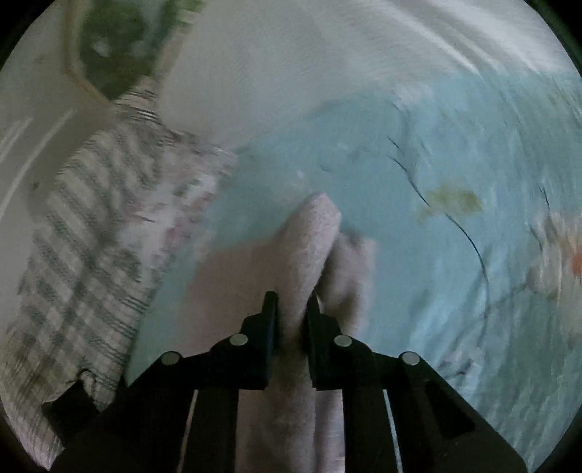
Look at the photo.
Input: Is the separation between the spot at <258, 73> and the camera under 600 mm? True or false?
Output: True
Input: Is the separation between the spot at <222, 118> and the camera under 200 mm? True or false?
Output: False
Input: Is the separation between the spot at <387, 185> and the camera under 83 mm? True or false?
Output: False
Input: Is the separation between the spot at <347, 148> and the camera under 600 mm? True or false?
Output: True
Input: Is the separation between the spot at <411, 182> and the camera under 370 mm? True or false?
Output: True
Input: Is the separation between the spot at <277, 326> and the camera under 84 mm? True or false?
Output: False
